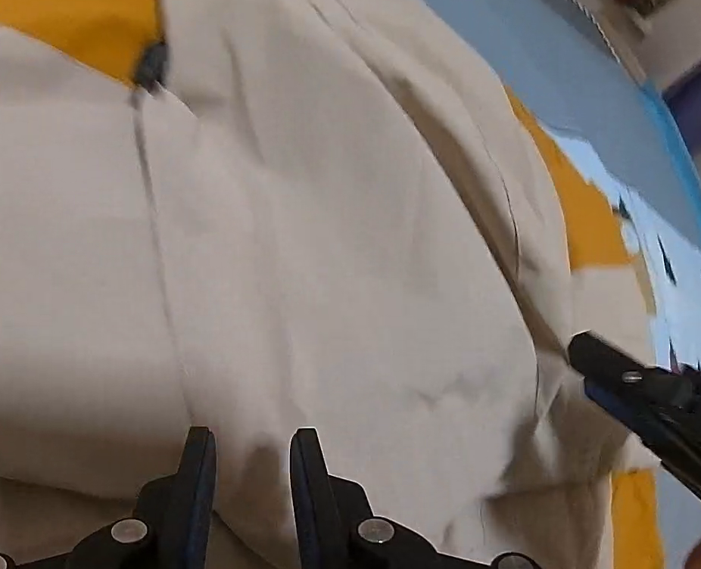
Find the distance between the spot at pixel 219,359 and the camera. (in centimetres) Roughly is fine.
15
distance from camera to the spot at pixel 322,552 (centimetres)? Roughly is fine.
7
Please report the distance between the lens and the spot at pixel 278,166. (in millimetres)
197
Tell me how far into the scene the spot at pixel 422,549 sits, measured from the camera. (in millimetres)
71
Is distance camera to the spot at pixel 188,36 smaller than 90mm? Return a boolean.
False
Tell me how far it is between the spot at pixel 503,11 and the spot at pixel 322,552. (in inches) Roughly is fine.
30
